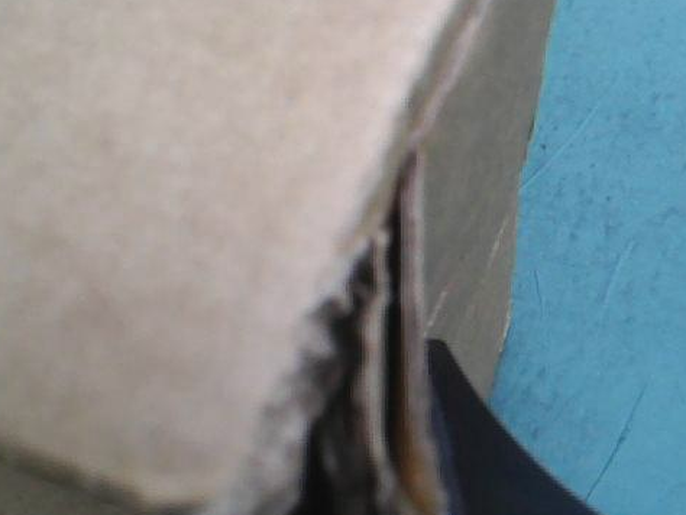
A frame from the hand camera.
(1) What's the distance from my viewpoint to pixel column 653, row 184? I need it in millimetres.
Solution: 263
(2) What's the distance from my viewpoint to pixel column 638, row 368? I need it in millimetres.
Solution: 240
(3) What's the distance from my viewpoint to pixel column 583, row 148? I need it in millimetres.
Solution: 272
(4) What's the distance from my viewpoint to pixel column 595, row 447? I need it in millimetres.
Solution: 233
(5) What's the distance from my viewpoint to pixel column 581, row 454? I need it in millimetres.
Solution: 233
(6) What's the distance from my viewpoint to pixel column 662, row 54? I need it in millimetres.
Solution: 283
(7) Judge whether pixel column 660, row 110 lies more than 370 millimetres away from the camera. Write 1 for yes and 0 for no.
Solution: 0
